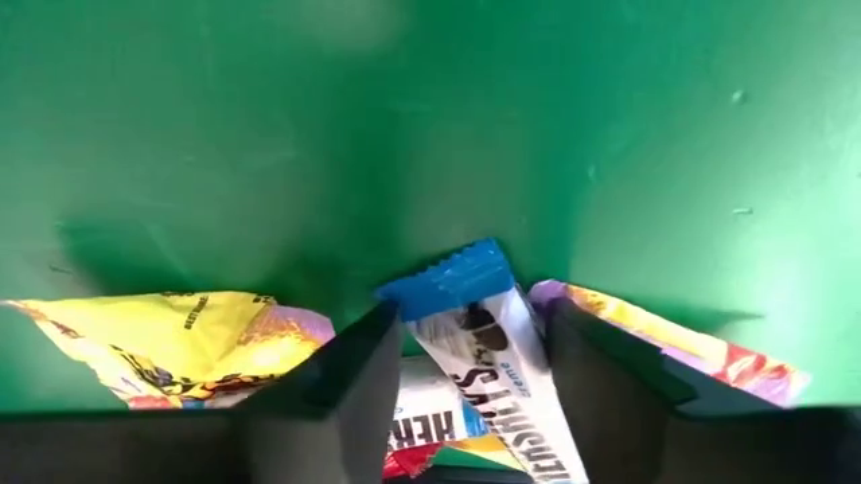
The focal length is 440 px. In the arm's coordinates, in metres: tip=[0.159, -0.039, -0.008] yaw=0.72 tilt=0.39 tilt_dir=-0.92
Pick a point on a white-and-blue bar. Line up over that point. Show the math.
White-and-blue bar: at (479, 335)
Where the gripper would land: (482, 318)
Gap right in the picture ~ -0.002 m
Gap up in the picture ~ 0.008 m (measured parallel to the ground, though from here the point appears below the landing spot)
Picture right, in the arm's axes = (cos(yaw), sin(yaw)) = (cos(0.72), sin(0.72)) = (0.752, 0.659)
Picture up, in the arm's axes = (-sin(yaw), cos(yaw)) = (-0.659, 0.752)
Move = gap right * picture right + gap up * picture up = -0.002 * (0.752, 0.659) + 0.008 * (-0.659, 0.752) = (-0.007, 0.005) m
Target = tip + move = (0.159, -0.039) + (-0.007, 0.005) = (0.152, -0.034) m
Distance to move = sqrt((-0.007)**2 + 0.005**2) = 0.009 m
Lined up to begin with (within 0.02 m)? 0.009 < 0.02, so yes
